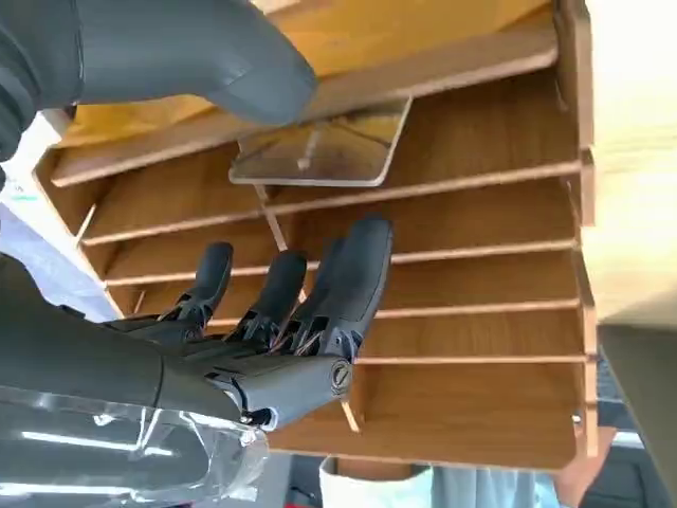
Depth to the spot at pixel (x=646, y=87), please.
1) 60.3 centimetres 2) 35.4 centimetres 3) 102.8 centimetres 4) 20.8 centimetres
4)
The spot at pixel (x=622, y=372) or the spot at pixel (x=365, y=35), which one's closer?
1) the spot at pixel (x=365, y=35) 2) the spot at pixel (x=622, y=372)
1)
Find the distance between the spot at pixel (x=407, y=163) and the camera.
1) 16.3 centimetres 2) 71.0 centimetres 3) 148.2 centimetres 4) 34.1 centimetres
1)
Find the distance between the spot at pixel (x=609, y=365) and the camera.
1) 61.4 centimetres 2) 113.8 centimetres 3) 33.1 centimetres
3)
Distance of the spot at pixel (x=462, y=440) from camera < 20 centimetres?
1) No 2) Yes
1)
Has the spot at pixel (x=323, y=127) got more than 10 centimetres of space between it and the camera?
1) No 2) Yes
2)
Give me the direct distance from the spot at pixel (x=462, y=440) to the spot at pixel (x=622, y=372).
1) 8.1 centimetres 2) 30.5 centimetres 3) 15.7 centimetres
3)
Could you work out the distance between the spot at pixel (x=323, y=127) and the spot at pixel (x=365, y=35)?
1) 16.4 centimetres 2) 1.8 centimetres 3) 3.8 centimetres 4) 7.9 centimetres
3)
